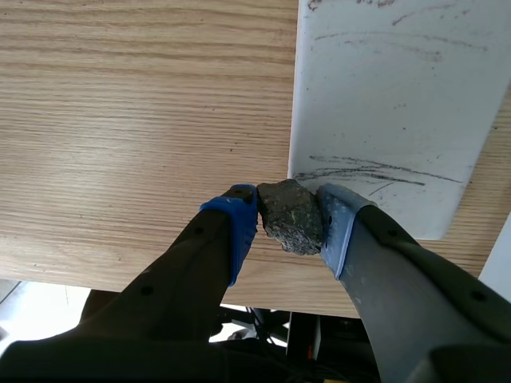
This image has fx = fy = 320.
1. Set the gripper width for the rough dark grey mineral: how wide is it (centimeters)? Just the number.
2.3
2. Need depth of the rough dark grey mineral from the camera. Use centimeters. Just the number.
12.2
